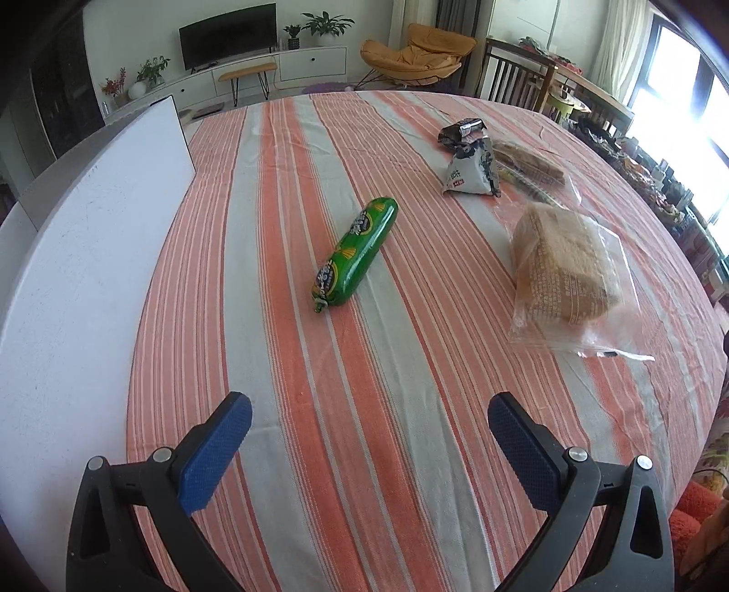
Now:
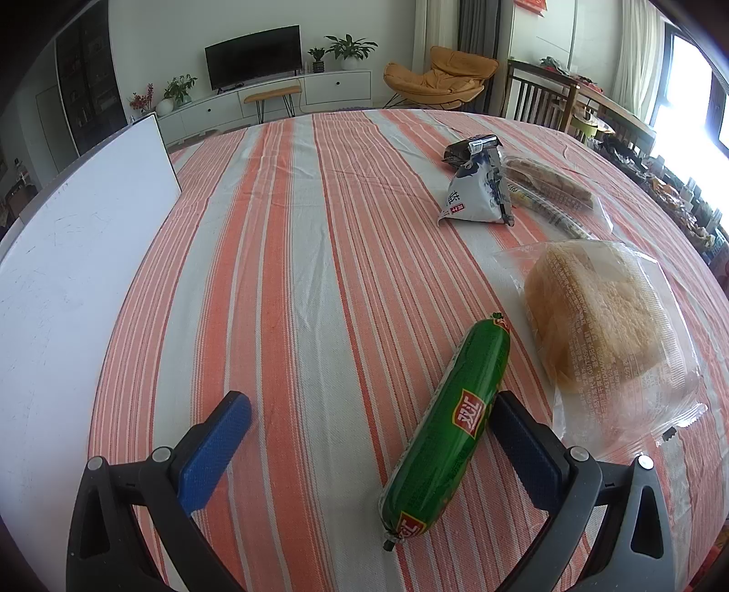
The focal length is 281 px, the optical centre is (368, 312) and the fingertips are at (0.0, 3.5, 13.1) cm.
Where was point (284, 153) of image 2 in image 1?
[295, 130]
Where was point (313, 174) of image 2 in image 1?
[329, 150]
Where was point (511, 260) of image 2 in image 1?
[500, 222]
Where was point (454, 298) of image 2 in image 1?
[461, 248]
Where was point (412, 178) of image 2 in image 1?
[415, 156]
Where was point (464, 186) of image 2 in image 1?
[464, 165]
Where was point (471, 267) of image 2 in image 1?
[471, 227]
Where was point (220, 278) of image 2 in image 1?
[268, 237]
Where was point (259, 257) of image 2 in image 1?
[302, 221]
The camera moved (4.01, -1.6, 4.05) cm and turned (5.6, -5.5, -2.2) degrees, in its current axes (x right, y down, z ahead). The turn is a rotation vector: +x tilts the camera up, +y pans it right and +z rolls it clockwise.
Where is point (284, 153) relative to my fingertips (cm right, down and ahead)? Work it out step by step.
In image 1: (295, 130)
Lens distortion: noticeable, but triangulation still works here
With the camera's turn undone = (295, 130) rotated by (-5.6, 5.5, 2.2) degrees = (332, 168)
Parallax in x = 332 − 284 = 48 px
Pixels from centre = 332 − 368 = -36 px
Depth = (focal length × move right − pixels from centre × move ahead) / parallax = (281 × 4.01 − (-36) × 4.05) / 48 = (1126.81 − (-145.8)) / 48 = 1272.61 / 48 = 26.5 cm
Right of the camera ≈ -9.2 cm
Down from the camera ≈ -17.7 cm
Offset = (right, down, depth) − fingertips = (-9.2, -17.7, 26.5) − (0.0, 3.5, 13.1) = (-9.2, -21.2, 13.4) cm
Between the fingers? no
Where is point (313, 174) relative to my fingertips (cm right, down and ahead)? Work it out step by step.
In image 1: (329, 150)
Lens distortion: noticeable, but triangulation still works here
With the camera's turn undone = (329, 150) rotated by (-5.6, 5.5, 2.2) degrees = (363, 185)
Parallax in x = 363 − 313 = 50 px
Pixels from centre = 363 − 368 = -5 px
Depth = (focal length × move right − pixels from centre × move ahead) / parallax = (281 × 4.01 − (-5) × 4.05) / 50 = (1126.81 − (-20.25)) / 50 = 1147.06 / 50 = 22.9 cm
Right of the camera ≈ -5.0 cm
Down from the camera ≈ -12.5 cm
Offset = (right, down, depth) − fingertips = (-5.0, -12.5, 22.9) − (0.0, 3.5, 13.1) = (-5.0, -16.0, 9.8) cm
Between the fingers? no
